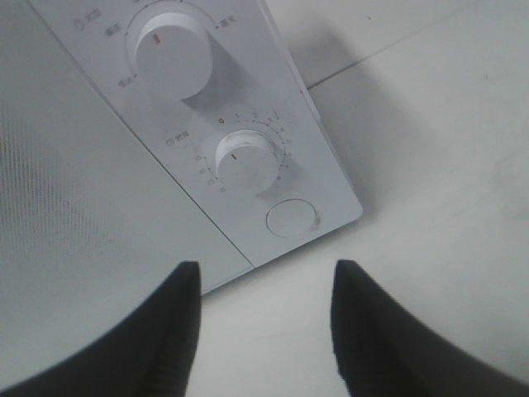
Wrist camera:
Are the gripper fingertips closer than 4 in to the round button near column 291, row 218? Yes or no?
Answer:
no
